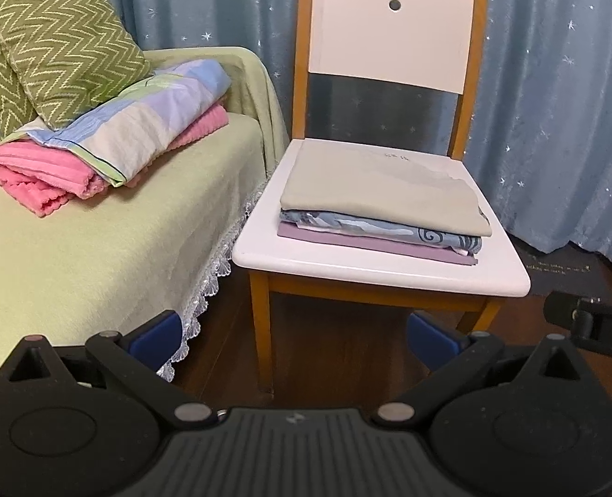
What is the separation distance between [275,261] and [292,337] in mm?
460

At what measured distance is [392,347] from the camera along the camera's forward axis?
2.677 feet

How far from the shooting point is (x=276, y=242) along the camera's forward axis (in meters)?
0.436

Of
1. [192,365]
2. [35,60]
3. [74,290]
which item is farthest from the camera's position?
[192,365]

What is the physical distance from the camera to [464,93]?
607 mm

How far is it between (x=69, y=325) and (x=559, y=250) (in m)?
1.510

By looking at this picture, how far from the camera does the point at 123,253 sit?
44.6 cm

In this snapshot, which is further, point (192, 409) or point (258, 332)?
point (258, 332)

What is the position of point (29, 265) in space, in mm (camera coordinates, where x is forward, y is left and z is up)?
(394, 407, -32)

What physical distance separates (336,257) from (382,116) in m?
0.668

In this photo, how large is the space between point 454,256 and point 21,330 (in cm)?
56.4

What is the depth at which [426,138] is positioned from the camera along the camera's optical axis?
94.2 centimetres

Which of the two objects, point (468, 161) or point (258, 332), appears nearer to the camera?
point (258, 332)

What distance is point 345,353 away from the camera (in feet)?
2.629

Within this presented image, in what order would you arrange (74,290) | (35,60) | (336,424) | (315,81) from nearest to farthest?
(336,424), (74,290), (35,60), (315,81)

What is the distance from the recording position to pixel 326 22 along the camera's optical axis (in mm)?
573

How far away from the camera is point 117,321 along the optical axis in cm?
42.0

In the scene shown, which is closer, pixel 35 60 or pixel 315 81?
pixel 35 60

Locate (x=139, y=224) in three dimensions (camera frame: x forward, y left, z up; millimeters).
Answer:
(489, 254, 34)

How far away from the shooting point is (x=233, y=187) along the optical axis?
745 mm

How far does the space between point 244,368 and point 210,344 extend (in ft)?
0.345

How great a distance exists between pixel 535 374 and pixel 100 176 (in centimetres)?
56.4

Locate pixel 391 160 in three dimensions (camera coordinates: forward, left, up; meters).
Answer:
(0.513, -0.132, 0.135)
